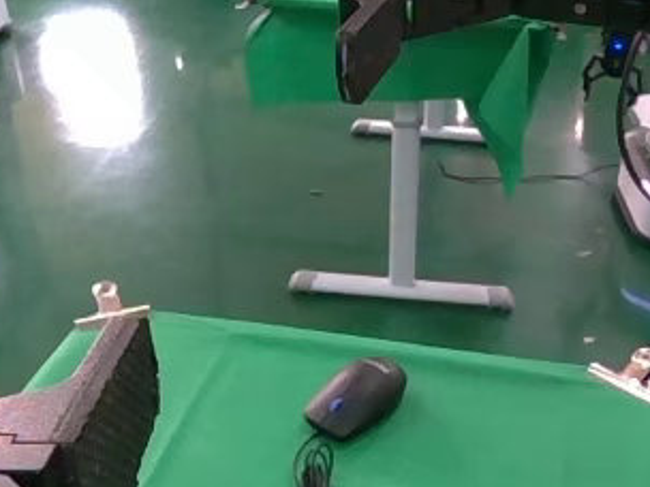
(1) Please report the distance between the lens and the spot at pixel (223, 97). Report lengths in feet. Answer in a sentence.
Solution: The camera is 11.4 ft from the spot at pixel (223, 97).
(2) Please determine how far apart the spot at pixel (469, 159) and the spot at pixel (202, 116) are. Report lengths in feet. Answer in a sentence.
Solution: My estimate is 3.1 ft.
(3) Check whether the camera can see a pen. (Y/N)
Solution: N
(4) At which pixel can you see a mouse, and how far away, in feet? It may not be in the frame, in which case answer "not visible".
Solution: (356, 400), 2.7 ft
